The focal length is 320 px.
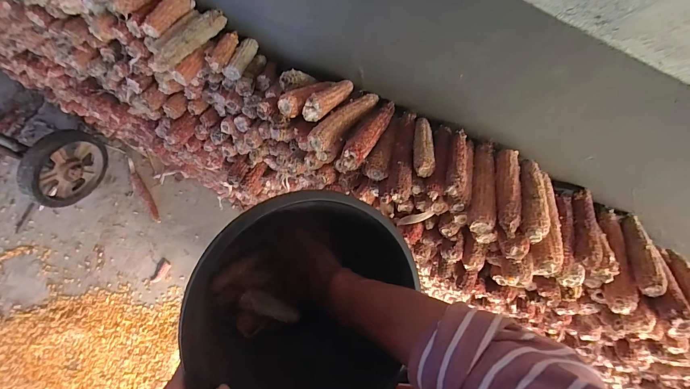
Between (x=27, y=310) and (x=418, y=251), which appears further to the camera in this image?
(x=27, y=310)

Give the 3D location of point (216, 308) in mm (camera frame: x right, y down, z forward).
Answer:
(-187, 166, 459)

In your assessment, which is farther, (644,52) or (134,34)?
(134,34)

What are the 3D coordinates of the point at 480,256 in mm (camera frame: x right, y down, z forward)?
(190, 87, 443)

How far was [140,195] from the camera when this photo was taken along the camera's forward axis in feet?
3.949

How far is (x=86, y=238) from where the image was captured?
3.826 feet

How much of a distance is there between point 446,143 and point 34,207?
145.8cm

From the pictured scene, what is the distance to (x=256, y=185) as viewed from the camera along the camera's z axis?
684mm

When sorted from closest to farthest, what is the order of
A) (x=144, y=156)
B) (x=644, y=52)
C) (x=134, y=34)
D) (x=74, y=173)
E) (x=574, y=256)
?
(x=644, y=52) < (x=574, y=256) < (x=134, y=34) < (x=74, y=173) < (x=144, y=156)

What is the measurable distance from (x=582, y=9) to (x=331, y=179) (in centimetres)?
36.3

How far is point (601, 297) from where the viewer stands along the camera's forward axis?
1.435 ft

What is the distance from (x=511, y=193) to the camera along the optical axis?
390 millimetres

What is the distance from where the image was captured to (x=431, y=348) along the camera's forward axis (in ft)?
0.805

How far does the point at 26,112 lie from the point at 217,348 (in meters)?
1.472

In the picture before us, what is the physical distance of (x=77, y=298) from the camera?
1.120 meters

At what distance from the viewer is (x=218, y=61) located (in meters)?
0.499

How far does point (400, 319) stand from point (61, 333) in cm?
133.2

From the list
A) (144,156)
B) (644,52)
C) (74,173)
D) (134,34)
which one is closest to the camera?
(644,52)

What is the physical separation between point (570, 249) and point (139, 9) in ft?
2.342

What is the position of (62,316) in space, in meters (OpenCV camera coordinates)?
(-0.986, 0.425, 1.104)

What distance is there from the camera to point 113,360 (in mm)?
1102

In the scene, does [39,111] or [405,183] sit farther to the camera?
[39,111]

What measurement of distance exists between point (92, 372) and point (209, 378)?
1.016 metres
